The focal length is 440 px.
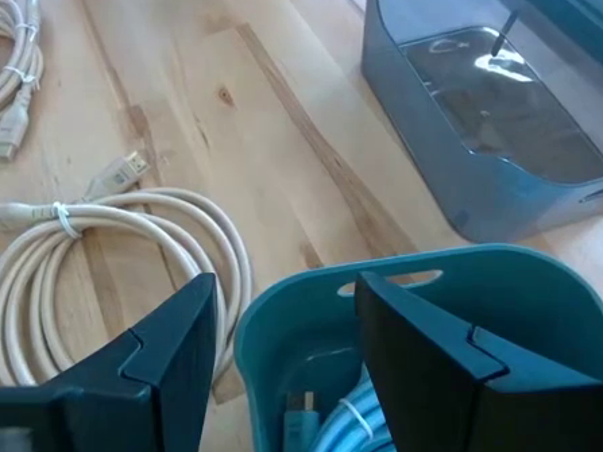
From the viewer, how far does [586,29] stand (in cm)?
36.6

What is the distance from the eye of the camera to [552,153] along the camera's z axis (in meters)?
0.323

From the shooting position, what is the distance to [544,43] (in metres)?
0.371

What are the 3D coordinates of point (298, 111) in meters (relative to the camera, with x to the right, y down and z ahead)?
(-0.003, -0.084, 0.325)

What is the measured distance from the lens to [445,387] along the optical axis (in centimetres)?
7.5

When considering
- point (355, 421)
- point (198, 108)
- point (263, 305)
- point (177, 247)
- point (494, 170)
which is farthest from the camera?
point (198, 108)

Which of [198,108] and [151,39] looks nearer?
[198,108]

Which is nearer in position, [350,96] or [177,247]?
[177,247]

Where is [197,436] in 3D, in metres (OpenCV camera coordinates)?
(-0.020, 0.041, 0.084)

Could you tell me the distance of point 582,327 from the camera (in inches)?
7.60

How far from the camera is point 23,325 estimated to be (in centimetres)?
23.9

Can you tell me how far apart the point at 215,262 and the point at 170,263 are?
0.027m

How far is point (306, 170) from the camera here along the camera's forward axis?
0.301 metres

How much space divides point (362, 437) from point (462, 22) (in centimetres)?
33.4

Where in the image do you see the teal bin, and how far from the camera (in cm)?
(499,292), 21.5 cm

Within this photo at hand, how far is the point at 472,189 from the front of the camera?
0.254 m

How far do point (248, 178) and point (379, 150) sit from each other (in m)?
0.093

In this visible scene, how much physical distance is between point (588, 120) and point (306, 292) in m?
0.271
